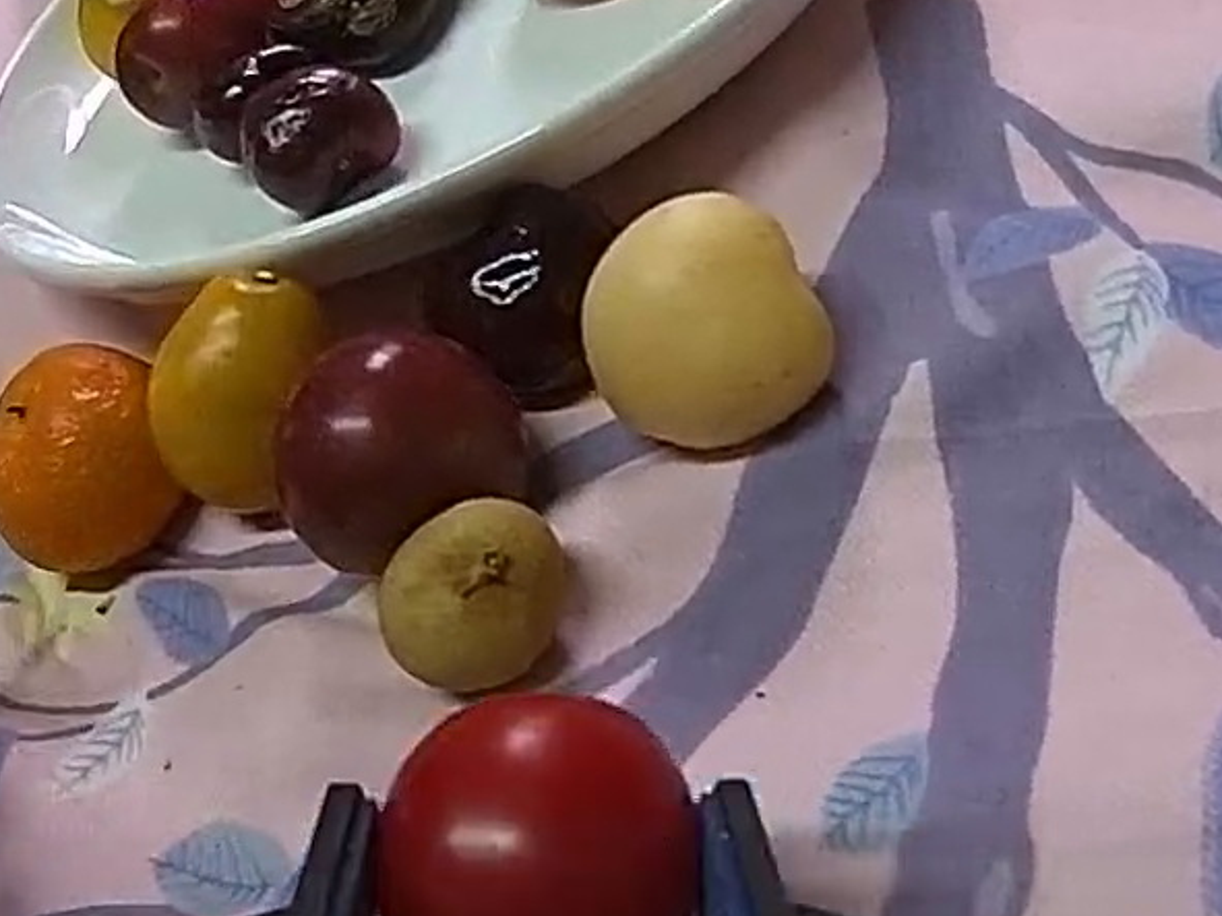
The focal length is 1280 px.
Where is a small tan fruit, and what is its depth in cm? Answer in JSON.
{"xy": [476, 582], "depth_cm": 17.6}
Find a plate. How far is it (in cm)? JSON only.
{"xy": [50, 143], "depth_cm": 32.6}
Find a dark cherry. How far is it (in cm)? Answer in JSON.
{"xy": [511, 292], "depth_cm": 20.9}
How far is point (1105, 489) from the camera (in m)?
0.168
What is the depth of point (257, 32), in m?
0.300
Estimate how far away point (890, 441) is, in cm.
18.7
